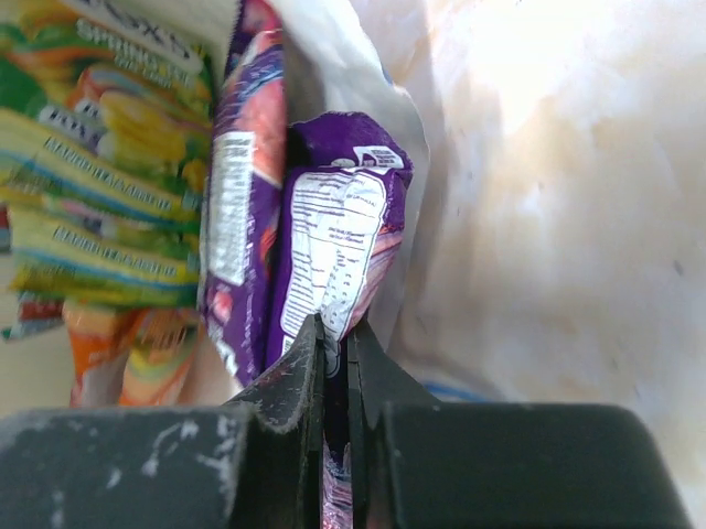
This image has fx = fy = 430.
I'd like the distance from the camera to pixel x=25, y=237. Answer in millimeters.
207mm.
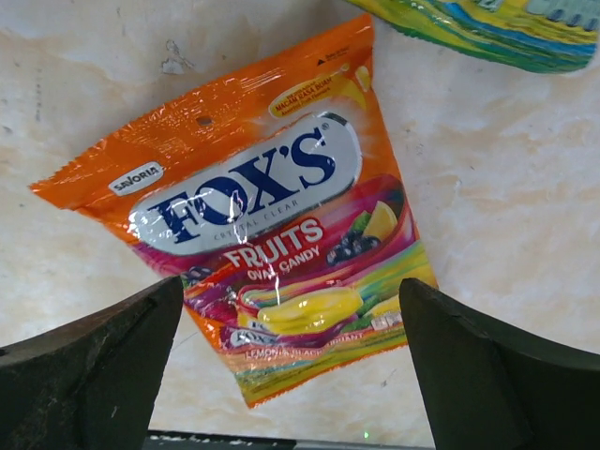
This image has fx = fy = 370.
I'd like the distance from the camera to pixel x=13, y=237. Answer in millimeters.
177mm.
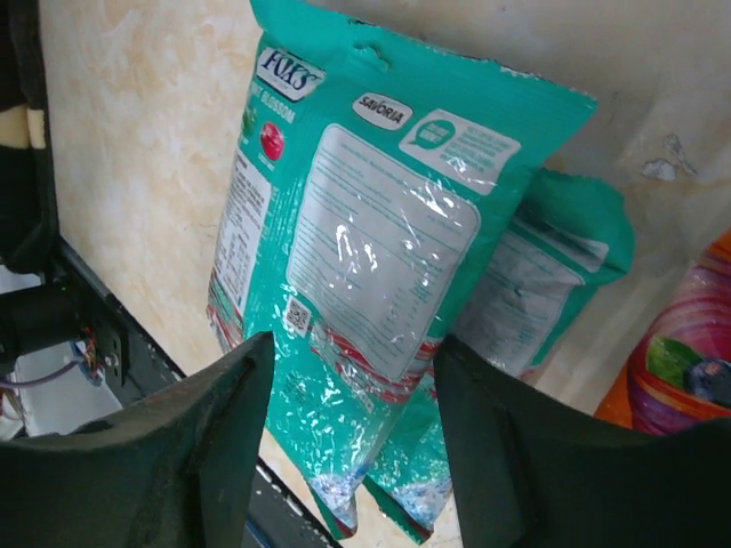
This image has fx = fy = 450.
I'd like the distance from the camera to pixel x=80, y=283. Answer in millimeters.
445mm.
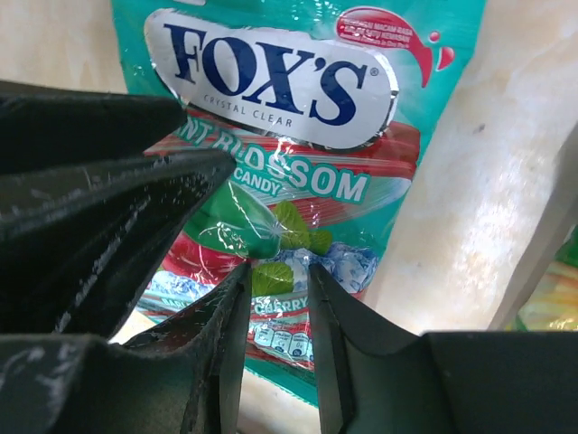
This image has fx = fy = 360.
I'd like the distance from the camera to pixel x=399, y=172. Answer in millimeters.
123mm.
